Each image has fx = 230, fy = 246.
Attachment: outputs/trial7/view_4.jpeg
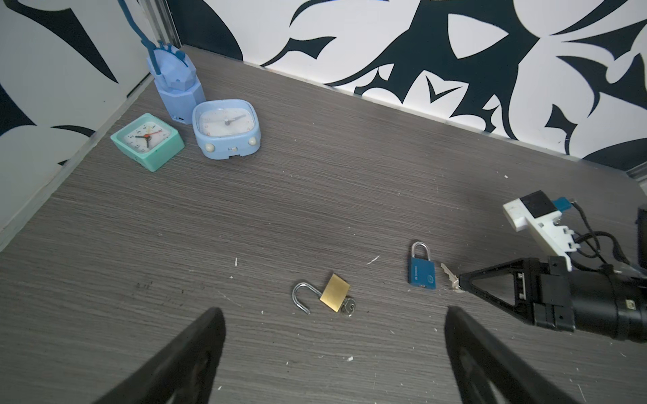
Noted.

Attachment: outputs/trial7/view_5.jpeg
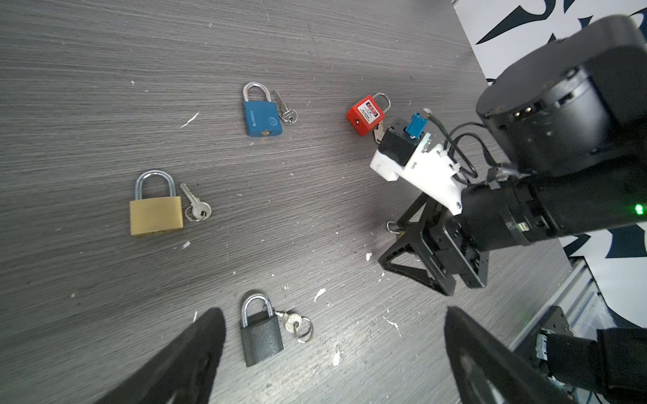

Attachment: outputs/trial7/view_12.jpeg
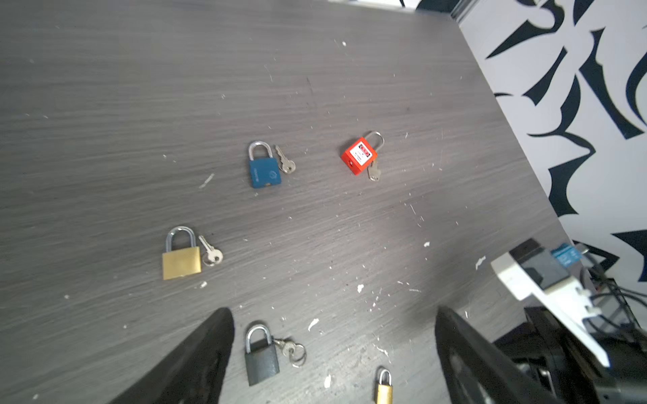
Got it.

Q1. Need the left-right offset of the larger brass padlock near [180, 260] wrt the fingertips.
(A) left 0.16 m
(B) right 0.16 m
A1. (A) left 0.16 m

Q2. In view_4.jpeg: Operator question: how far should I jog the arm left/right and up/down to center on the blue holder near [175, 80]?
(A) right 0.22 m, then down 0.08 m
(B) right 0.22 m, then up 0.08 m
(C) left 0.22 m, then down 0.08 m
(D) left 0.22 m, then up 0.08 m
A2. (D) left 0.22 m, then up 0.08 m

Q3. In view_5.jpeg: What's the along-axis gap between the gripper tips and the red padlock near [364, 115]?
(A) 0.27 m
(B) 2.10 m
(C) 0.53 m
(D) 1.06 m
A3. (A) 0.27 m

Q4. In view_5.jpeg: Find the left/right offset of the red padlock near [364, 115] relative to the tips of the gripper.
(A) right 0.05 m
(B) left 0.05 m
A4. (A) right 0.05 m

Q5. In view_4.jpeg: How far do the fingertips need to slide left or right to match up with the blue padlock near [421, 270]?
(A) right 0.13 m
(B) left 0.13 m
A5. (A) right 0.13 m

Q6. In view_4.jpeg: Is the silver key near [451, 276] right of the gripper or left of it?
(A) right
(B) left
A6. (A) right

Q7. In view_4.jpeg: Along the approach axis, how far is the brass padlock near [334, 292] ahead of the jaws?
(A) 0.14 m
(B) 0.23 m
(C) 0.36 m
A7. (A) 0.14 m

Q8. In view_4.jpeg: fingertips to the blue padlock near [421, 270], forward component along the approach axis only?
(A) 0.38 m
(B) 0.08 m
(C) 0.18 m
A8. (C) 0.18 m

